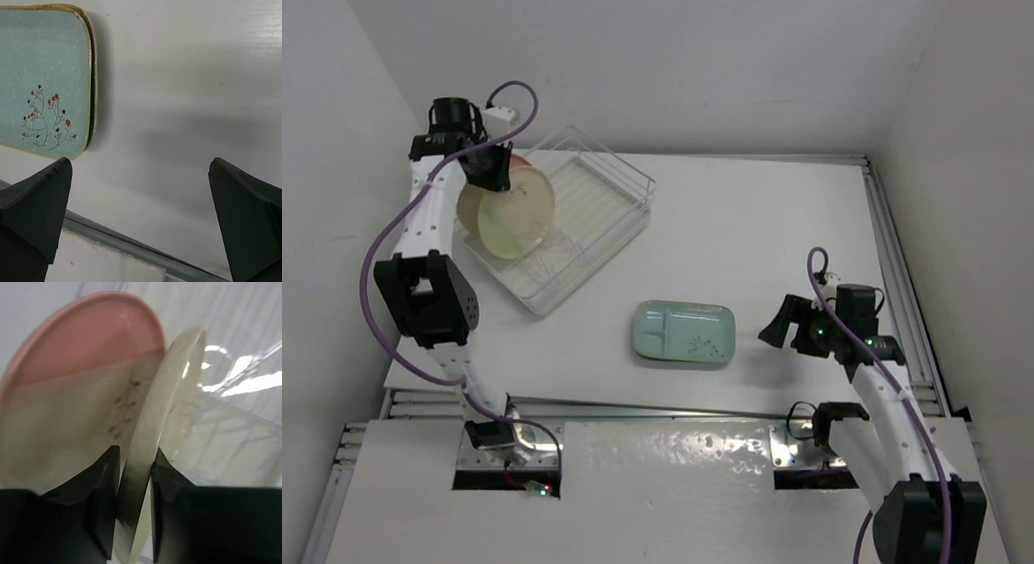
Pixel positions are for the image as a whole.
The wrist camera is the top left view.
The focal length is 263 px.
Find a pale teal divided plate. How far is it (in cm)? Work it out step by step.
Pixel: (12, 72)
Edges: (13, 6), (17, 148)
Apparent size = √((17 - 13)² + (148 - 6)²) = 142 px
True size ≈ 13.6 cm
Distance from the camera = focal length · true size / apparent size = 263 · 13.6 / 142 = 25.2 cm
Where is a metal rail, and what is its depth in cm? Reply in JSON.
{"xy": [127, 236], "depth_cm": 27.2}
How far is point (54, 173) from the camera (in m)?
0.12
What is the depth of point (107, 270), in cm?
29.0
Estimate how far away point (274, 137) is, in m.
0.18
